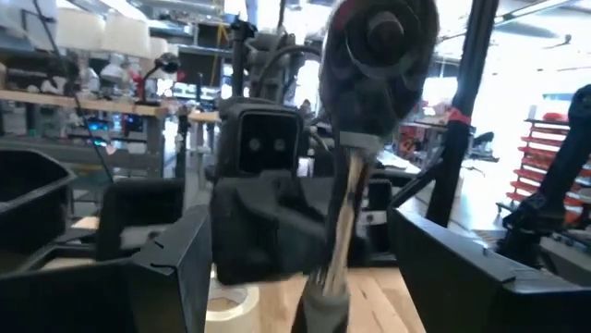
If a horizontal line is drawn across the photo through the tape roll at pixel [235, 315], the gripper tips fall above it.
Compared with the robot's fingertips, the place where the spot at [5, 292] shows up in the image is lower.
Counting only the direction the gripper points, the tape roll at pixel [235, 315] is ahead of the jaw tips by 20.0 cm.
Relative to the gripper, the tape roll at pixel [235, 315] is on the left.
